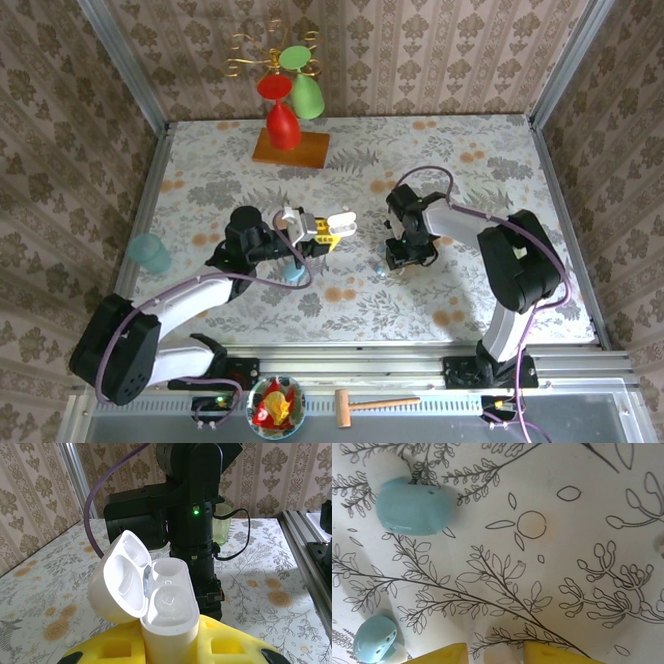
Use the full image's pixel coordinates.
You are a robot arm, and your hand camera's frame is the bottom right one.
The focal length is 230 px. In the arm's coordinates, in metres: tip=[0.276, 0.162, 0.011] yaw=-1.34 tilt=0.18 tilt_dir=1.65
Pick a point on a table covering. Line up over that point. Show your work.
Table covering: at (568, 544)
Where the gripper would land: (497, 652)
Offset right in the image ≈ 0.024 m
Offset up in the image ≈ 0.048 m
Image right, in the arm's axes = (cos(yaw), sin(yaw)) = (cos(-1.34), sin(-1.34)) = (0.229, -0.973)
Image up, in the arm's axes = (-sin(yaw), cos(yaw)) = (0.973, 0.229)
Move = offset right × image right + offset up × image up = 0.024 × (0.229, -0.973) + 0.048 × (0.973, 0.229) = (0.052, -0.012) m
Goal = tip + move = (0.276, 0.162) + (0.052, -0.012) = (0.328, 0.150) m
Distance to move = √(0.052² + (-0.012)²) = 0.053 m
Lined up to begin with (within 0.02 m)? 0.053 ≥ 0.02, so no
